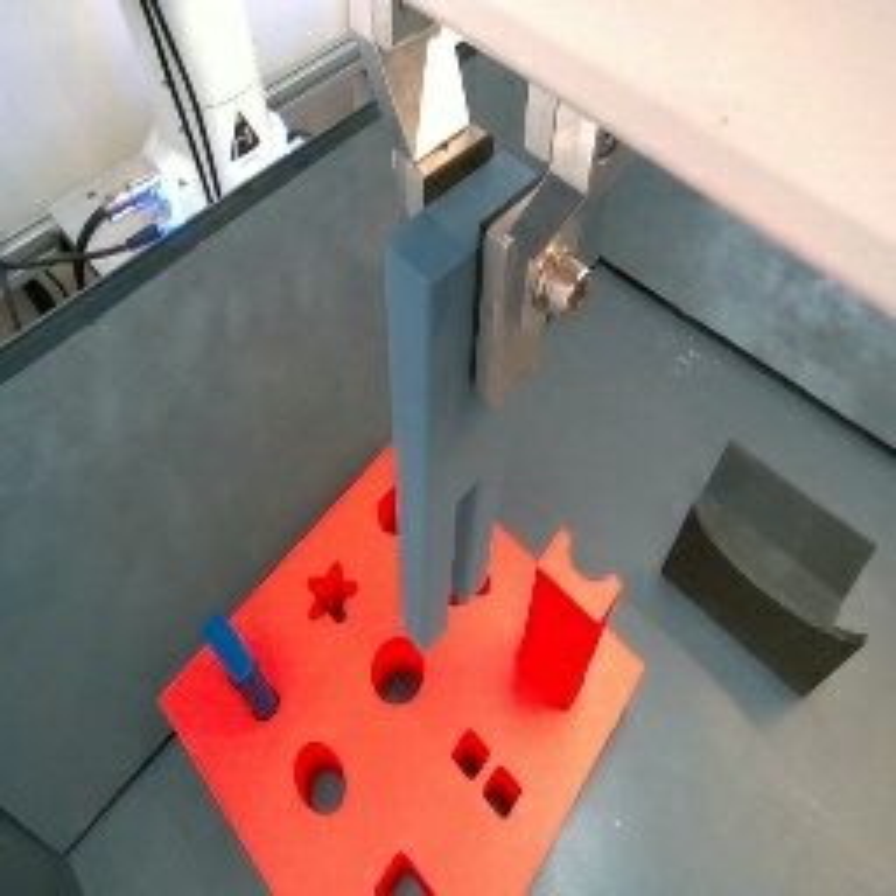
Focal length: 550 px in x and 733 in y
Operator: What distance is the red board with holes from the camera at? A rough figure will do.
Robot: About 34 centimetres.
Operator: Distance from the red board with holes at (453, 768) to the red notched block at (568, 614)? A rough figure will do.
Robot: About 11 centimetres.
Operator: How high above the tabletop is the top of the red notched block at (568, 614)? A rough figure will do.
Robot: About 15 centimetres.
